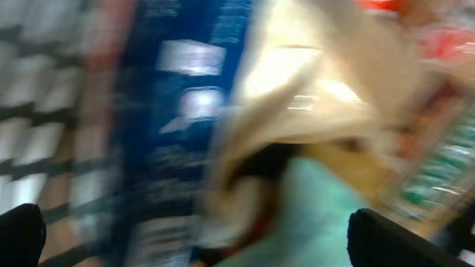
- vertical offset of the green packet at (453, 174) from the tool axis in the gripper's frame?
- Move the gripper 26 millimeters down.
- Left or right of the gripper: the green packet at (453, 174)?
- Going by the photo, right.
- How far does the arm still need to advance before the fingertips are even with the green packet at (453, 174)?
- Looks like 58 millimeters.
